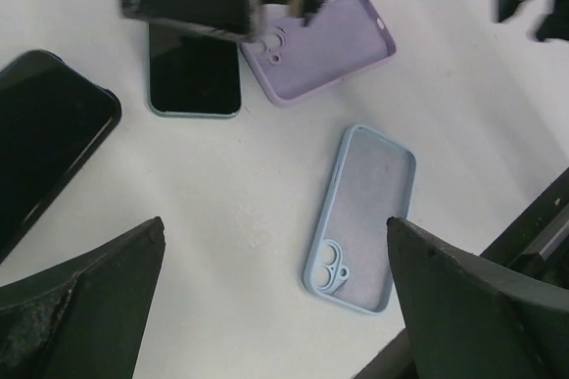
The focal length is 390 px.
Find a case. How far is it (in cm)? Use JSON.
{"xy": [348, 269], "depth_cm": 30.7}
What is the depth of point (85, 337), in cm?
8.9
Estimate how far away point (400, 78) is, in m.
0.378
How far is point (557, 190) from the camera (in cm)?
42.9
